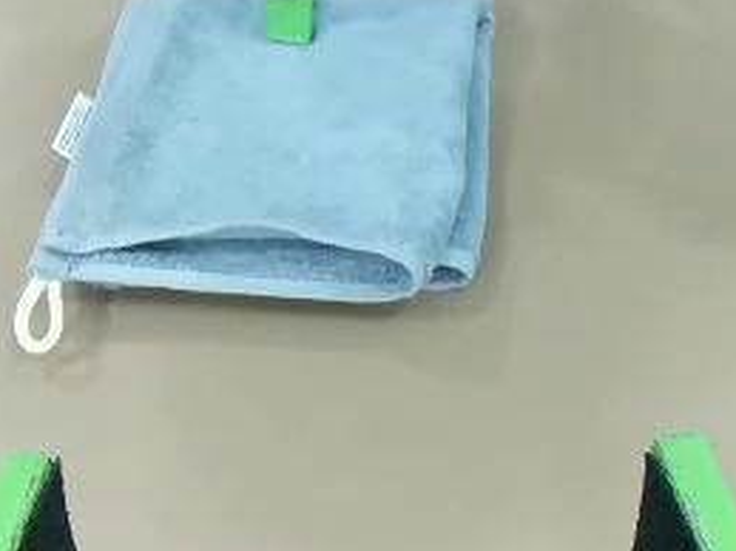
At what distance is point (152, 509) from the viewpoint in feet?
1.24

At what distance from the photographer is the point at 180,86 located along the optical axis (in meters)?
0.48

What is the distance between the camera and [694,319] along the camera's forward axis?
15.70 inches

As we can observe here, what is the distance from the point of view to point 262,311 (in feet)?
1.38

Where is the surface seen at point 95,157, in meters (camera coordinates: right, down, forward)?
(-0.123, -0.052, 0.450)

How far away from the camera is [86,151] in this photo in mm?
453

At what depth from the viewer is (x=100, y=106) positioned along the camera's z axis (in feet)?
1.54

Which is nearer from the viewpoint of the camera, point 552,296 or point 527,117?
point 552,296

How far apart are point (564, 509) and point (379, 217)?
13.9 centimetres

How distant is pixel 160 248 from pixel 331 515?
0.443ft

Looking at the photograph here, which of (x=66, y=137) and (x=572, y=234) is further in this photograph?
(x=66, y=137)

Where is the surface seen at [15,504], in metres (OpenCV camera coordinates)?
(-0.043, 0.029, 0.120)

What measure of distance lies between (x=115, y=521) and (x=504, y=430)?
5.91 inches

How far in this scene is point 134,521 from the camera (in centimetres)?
37.4

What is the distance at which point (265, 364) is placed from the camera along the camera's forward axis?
0.41 metres

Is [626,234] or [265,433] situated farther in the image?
[626,234]

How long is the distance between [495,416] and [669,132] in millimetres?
159
